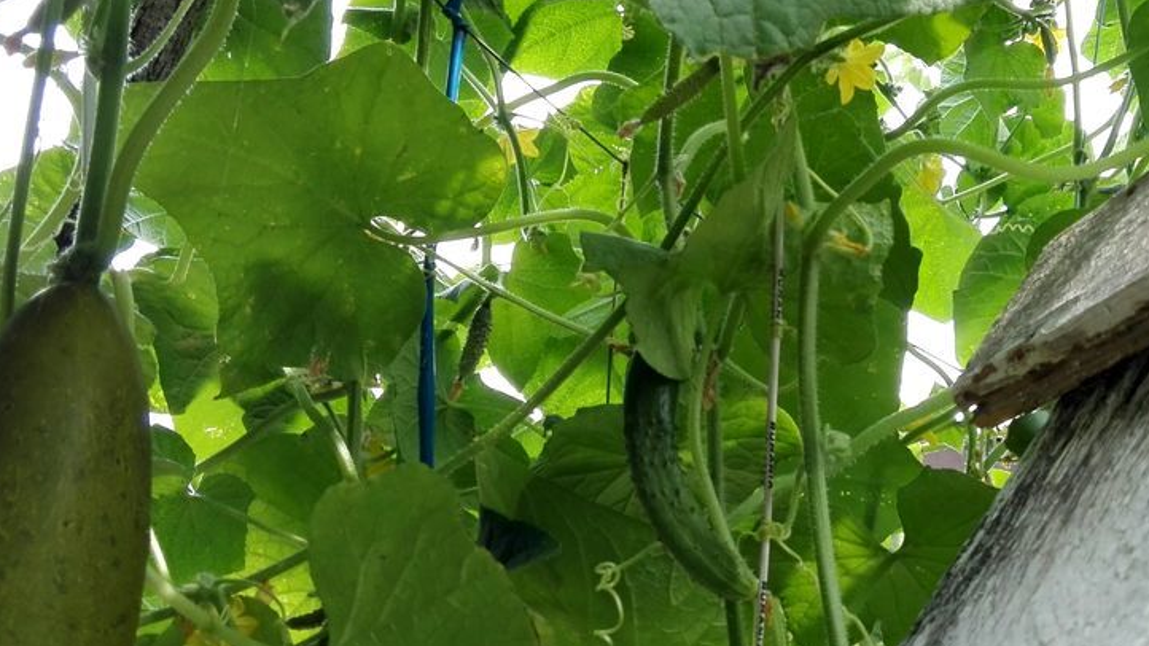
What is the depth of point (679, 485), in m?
0.680
